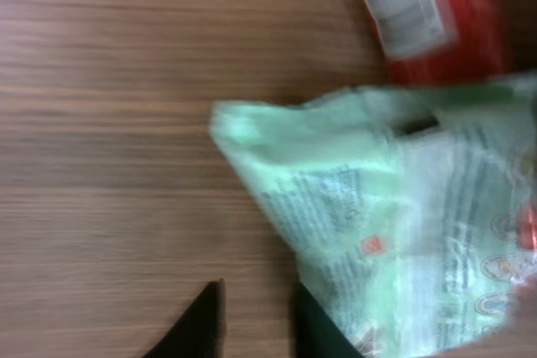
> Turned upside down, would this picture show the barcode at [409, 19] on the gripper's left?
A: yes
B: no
A
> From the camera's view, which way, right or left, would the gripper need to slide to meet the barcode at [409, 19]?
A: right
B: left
A
